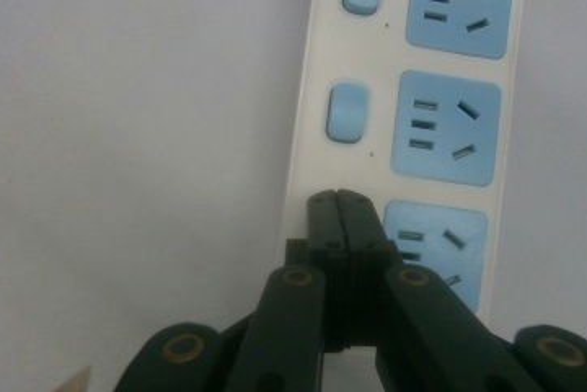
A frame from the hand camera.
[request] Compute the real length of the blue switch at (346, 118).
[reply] 1.8 centimetres.
